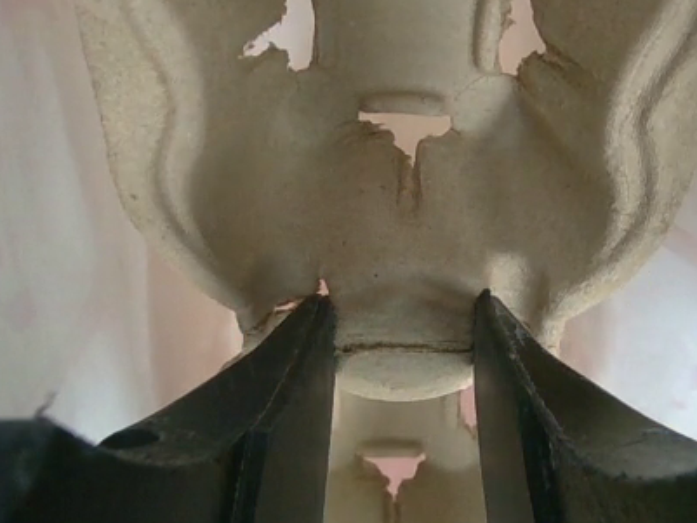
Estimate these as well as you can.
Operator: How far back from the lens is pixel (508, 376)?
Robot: Its depth is about 98 millimetres.
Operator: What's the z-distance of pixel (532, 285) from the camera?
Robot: Depth: 139 millimetres.
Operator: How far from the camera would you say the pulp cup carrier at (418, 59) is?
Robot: 139 millimetres from the camera.
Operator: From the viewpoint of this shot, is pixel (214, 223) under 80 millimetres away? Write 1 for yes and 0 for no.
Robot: 0
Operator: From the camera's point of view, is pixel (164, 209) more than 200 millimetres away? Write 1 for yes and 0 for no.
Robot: 0
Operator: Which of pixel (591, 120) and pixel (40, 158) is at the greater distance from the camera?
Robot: Pixel (40, 158) is the more distant one.
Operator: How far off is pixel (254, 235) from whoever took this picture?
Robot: About 142 millimetres from the camera.
